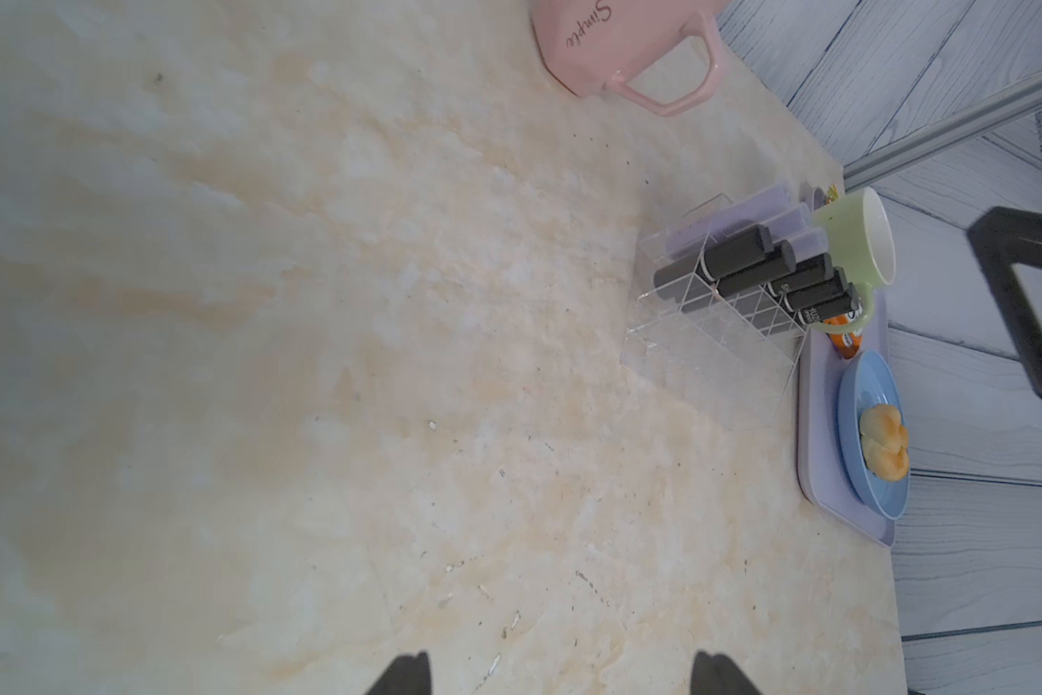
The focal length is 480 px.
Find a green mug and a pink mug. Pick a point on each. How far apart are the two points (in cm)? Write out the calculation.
Green mug: at (855, 222), depth ≈ 39.6 cm
Pink mug: at (628, 1), depth ≈ 26.0 cm
Gap in the image plane ≈ 22.2 cm
Depth gap = 39.6 - 26.0 = 13.6 cm
Straight-line distance = √(gap in the image plane² + depth gap²) = √(22.2² + 13.6²) = 26.0 cm
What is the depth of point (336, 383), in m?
0.200
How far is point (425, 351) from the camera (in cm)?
22.9
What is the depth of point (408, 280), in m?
0.228
